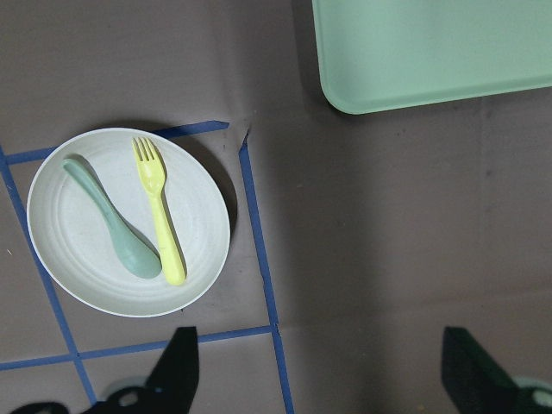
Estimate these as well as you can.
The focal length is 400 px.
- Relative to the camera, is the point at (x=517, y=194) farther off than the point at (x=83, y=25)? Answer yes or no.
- yes
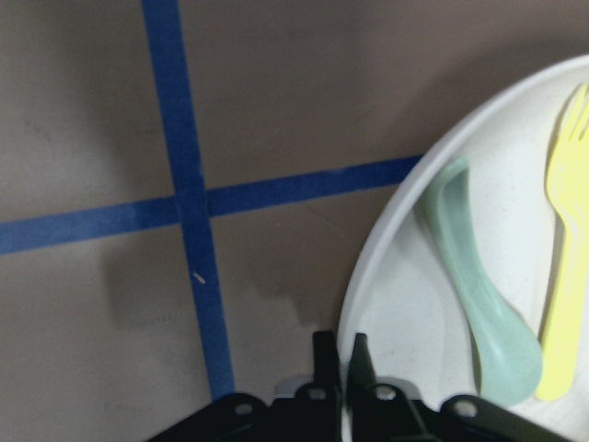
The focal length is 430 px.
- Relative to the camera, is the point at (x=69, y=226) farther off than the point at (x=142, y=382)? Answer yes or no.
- no
